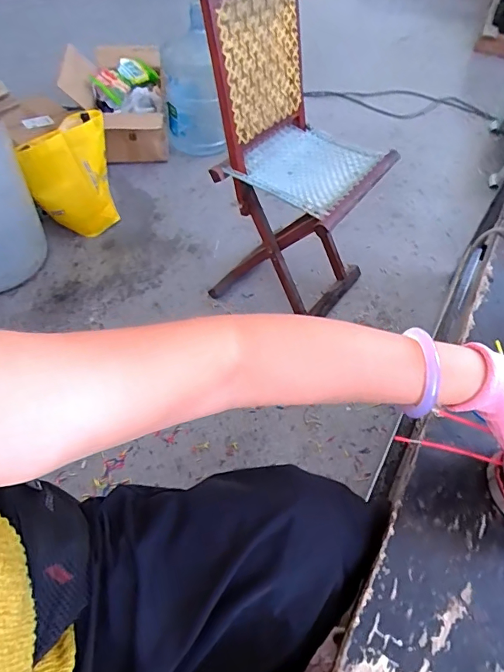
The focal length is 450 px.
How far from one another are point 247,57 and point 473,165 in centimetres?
119.8

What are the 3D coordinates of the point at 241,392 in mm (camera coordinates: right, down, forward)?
(-7, 41, 322)

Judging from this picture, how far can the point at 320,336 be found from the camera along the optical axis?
338 millimetres

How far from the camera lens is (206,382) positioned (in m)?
0.30

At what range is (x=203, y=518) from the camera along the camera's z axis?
42.6 cm

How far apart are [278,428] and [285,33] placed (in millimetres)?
916

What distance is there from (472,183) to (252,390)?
1.72 m

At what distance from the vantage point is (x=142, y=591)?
401 millimetres

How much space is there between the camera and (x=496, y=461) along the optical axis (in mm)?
429

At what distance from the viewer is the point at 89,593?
1.348 ft

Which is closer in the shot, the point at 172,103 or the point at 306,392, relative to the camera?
the point at 306,392

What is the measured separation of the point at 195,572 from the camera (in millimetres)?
403

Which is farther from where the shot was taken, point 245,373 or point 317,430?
point 317,430

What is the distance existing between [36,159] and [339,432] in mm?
1196

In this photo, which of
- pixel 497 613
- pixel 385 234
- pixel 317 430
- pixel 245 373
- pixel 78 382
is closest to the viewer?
pixel 78 382

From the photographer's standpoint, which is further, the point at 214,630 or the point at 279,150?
the point at 279,150

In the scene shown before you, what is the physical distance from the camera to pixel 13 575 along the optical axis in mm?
287

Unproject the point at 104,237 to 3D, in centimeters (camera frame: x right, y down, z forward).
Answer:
(-52.6, -35.2, 160.8)

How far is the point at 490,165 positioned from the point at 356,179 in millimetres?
1052

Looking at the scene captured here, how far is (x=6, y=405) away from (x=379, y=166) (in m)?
1.05

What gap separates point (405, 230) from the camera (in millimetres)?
1551

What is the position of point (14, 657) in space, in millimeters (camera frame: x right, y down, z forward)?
(-161, 218, 305)

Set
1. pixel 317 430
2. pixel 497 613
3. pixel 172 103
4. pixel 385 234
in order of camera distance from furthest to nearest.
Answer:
pixel 172 103 → pixel 385 234 → pixel 317 430 → pixel 497 613
